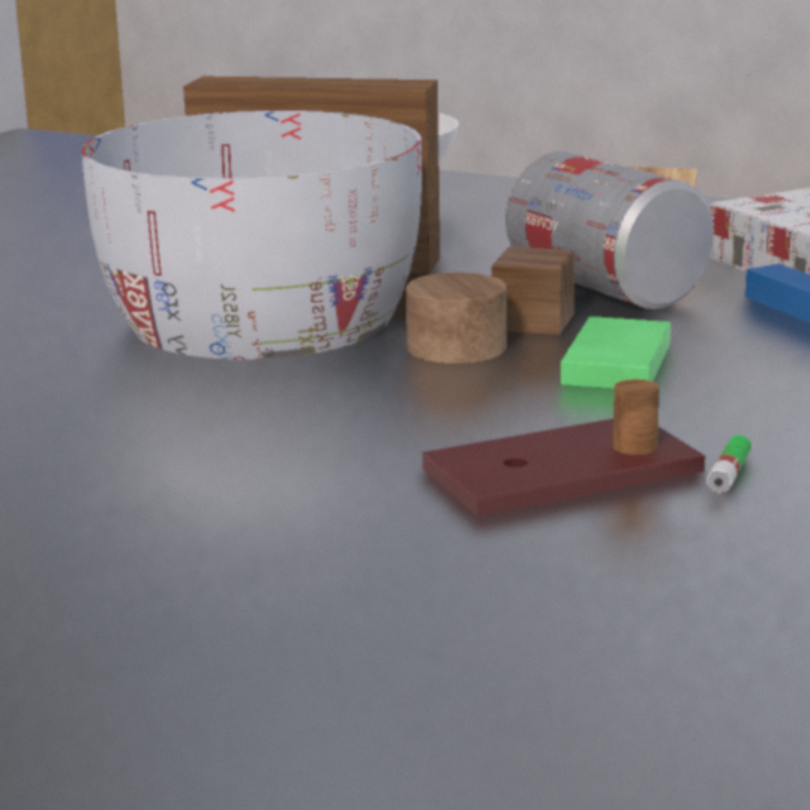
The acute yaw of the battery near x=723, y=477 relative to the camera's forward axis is 23 deg.
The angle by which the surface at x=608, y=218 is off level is 60 deg.
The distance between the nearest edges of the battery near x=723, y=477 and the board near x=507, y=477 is 0.5cm.
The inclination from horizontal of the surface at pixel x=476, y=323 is 90 deg.
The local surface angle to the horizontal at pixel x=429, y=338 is 90 deg.
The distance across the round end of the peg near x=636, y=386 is 2.0cm.
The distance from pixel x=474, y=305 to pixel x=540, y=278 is 5.9cm.
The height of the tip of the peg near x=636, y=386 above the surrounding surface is 2.8cm.
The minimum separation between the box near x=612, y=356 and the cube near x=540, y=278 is 1.6cm.
